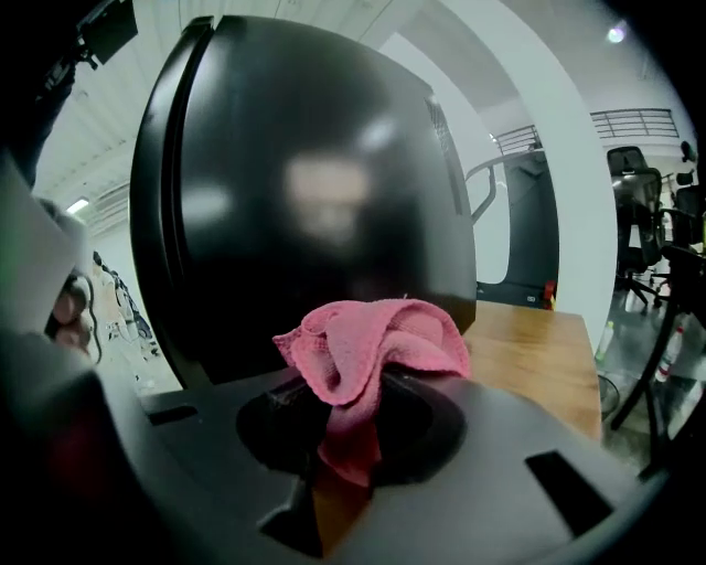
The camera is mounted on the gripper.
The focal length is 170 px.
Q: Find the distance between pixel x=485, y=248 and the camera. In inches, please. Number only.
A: 36.0
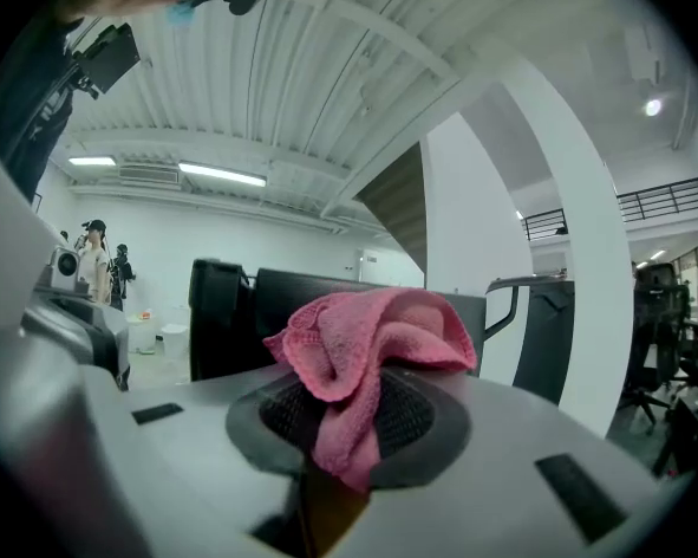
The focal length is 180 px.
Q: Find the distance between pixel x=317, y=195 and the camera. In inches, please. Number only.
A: 110.7
